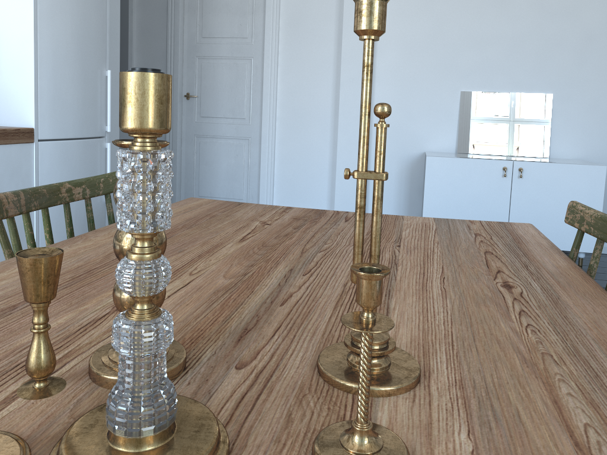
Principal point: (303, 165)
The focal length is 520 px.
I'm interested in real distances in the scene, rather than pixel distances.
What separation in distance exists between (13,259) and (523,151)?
395 centimetres

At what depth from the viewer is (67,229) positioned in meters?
1.22

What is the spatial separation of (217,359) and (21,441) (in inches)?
8.4

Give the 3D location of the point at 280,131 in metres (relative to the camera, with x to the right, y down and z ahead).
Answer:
(-0.21, -0.30, 4.60)

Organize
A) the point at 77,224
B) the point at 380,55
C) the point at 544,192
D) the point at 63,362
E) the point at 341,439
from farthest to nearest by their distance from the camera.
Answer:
the point at 380,55 > the point at 544,192 > the point at 77,224 > the point at 63,362 > the point at 341,439

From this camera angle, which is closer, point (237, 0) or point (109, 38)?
point (109, 38)

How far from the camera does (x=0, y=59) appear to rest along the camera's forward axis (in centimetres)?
254

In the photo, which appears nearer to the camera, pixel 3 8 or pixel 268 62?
pixel 3 8

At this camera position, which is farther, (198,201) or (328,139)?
(328,139)

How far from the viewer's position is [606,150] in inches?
160

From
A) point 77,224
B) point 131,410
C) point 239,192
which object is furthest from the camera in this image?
point 239,192

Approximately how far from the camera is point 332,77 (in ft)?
14.7

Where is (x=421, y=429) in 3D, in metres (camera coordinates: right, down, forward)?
(0.11, 0.24, 0.47)

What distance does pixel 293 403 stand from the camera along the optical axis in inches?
19.9

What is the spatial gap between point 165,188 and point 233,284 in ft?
1.60

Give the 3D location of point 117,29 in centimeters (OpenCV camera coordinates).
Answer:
(-118, -86, 330)

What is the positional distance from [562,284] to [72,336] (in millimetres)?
780

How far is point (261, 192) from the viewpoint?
466 centimetres

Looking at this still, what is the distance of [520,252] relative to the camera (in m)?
1.12

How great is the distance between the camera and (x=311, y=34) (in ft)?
14.7

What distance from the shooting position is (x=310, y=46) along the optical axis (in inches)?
176

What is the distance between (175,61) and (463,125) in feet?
8.47

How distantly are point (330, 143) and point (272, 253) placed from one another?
3.50 metres
